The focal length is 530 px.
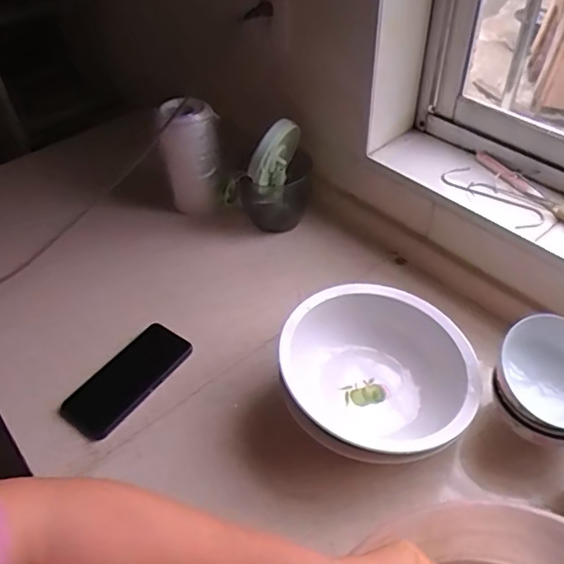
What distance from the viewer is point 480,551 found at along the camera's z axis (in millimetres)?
475

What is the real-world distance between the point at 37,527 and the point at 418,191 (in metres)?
0.651

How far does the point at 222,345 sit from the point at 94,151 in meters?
0.489

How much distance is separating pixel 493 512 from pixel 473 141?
1.907 ft

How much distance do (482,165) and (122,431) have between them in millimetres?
630

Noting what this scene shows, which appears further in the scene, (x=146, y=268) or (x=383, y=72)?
(x=146, y=268)

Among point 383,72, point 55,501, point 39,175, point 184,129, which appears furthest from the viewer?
point 39,175

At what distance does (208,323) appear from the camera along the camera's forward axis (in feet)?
2.693

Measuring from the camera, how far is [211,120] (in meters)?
0.846

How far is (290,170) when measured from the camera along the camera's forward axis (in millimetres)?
893

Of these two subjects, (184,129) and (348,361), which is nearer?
(348,361)

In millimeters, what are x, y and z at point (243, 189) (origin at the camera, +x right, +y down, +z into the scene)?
(-63, -150, 854)

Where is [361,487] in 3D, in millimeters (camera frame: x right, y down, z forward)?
(90, 233, 598)

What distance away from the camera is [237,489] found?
61.4 cm

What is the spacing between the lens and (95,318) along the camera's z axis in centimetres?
81.1

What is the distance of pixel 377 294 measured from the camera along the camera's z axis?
68.2 cm

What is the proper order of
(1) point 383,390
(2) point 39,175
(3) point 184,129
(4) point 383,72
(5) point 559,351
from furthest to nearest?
(2) point 39,175, (3) point 184,129, (4) point 383,72, (1) point 383,390, (5) point 559,351

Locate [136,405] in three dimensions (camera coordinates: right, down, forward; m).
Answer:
(-0.186, 0.158, 0.674)

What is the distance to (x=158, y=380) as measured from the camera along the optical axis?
2.290 feet

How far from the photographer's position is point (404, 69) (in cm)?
80.1

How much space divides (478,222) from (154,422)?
0.515m

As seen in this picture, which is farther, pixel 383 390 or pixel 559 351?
pixel 383 390

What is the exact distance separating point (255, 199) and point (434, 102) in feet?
1.072
